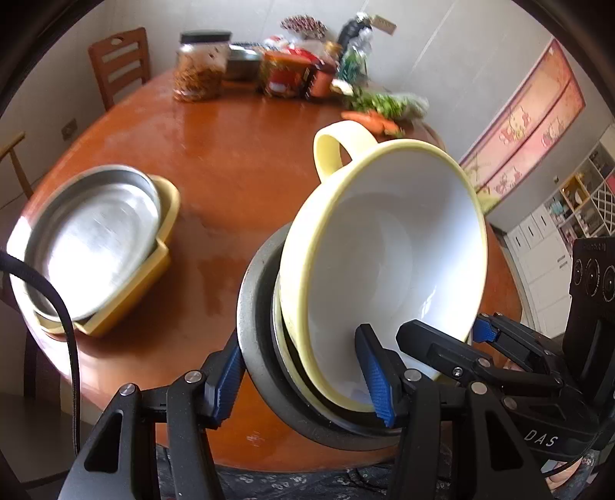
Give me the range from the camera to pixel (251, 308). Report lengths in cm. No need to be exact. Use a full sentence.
Pixel (251, 308) lies at roughly 10 cm from the camera.
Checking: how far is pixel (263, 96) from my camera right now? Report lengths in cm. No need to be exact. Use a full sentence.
From the look of it, pixel (263, 96) is 38 cm from the camera.
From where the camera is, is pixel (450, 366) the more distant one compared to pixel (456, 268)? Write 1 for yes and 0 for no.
0
